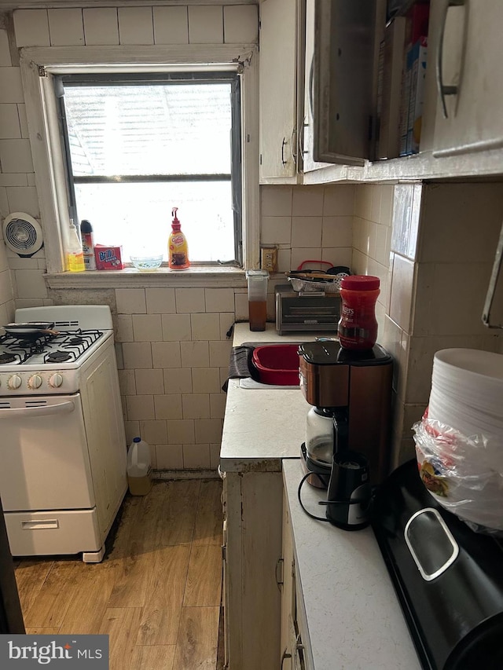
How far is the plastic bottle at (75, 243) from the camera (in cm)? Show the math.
Opposite edges: (70, 220), (77, 272)
Physical size ≈ 28.1 cm
Size in pixels = sqrt((77 - 70)^2 + (272 - 220)^2) = 52 px
Focal length ≈ 490 px
Depth = focal length * physical size / size in pixels = 490 * 28.1 / 52 = 264.8 cm
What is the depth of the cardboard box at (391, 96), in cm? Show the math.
Opposite edges: (394, 19), (386, 159)
Physical size ≈ 24.5 cm
Size in pixels = sqrt((394 - 386)^2 + (159 - 19)^2) = 140 px
Depth = focal length * physical size / size in pixels = 490 * 24.5 / 140 = 85.8 cm
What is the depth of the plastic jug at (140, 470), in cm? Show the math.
Opposite edges: (139, 437), (139, 496)
Physical size ≈ 32.8 cm
Size in pixels = 496 - 437 = 59 px
Depth = focal length * physical size / size in pixels = 490 * 32.8 / 59 = 272.4 cm
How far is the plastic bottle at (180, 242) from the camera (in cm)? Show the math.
Opposite edges: (176, 207), (179, 270)
Physical size ≈ 32.8 cm
Size in pixels = sqrt((179 - 176)^2 + (270 - 207)^2) = 63 px
Depth = focal length * physical size / size in pixels = 490 * 32.8 / 63 = 255.1 cm
